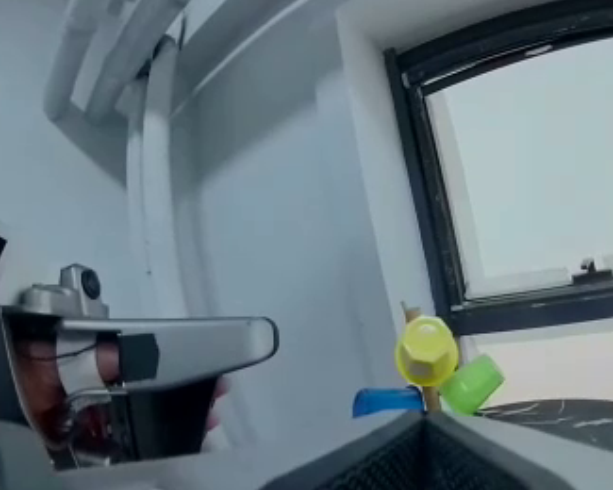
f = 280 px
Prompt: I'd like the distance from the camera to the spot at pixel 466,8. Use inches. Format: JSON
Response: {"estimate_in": 24.2}

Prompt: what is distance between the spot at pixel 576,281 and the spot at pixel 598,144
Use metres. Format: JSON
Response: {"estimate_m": 0.416}

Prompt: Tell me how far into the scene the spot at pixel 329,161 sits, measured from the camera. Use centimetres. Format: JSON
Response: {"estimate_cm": 67.6}

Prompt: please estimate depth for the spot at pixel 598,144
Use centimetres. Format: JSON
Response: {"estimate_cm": 48.5}

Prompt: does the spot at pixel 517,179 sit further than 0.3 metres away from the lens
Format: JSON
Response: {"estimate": true}

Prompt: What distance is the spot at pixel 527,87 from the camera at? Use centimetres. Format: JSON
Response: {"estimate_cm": 61.7}

